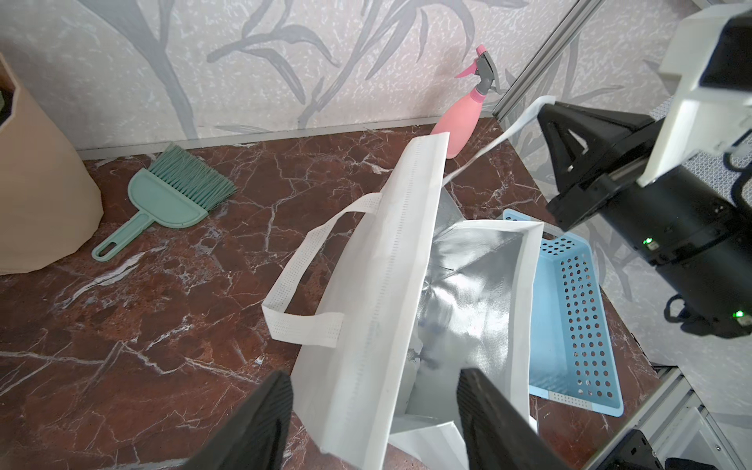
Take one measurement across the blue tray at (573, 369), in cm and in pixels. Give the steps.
Real span: about 30.7 cm
Opposite edges: (575, 406), (581, 237)
Span in pixels = sqrt((581 - 575)^2 + (406 - 237)^2) = 169 px
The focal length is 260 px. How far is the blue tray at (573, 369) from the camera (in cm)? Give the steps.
Depth = focal length * real span / span in pixels = 260 * 30.7 / 169 = 47.2 cm
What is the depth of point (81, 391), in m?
0.307
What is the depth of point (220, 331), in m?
0.370
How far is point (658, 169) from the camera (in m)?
0.182
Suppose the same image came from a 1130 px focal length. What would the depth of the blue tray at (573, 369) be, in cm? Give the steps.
Depth = focal length * real span / span in pixels = 1130 * 30.7 / 169 = 205.3 cm
